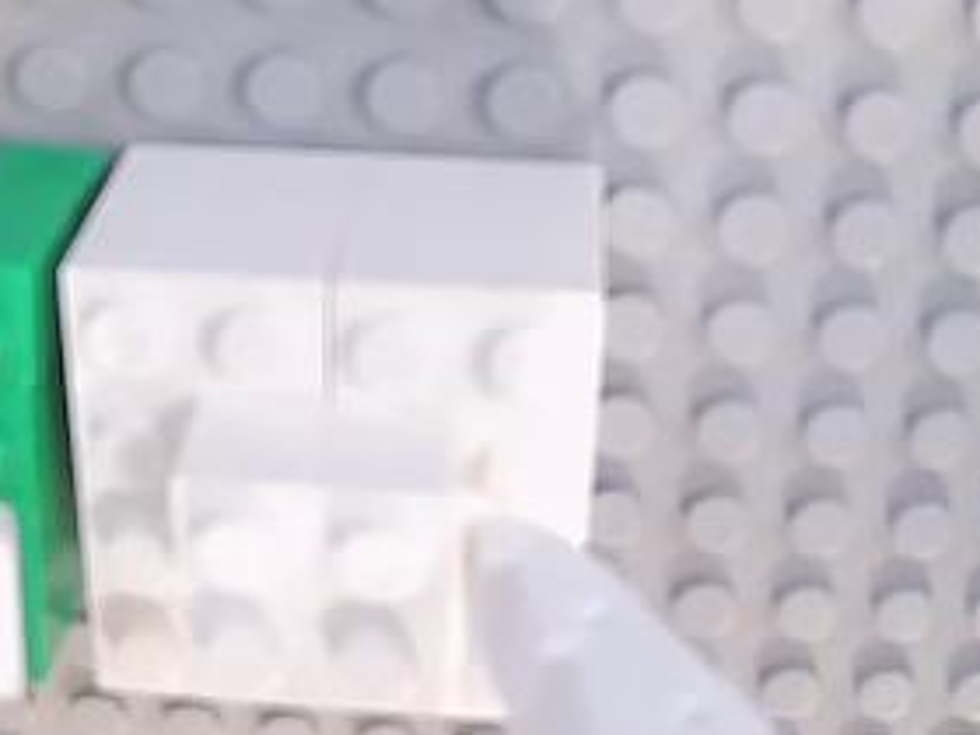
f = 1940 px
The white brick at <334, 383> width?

Approximately 1.3 inches.

